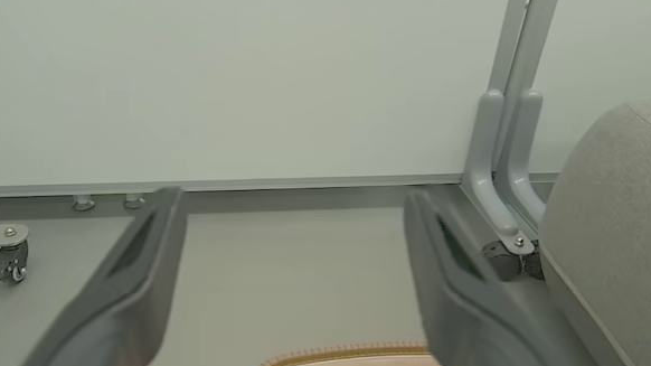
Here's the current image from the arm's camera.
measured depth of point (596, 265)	64.3 cm
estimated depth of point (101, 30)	73.4 cm
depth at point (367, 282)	83.5 cm
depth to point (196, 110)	82.3 cm
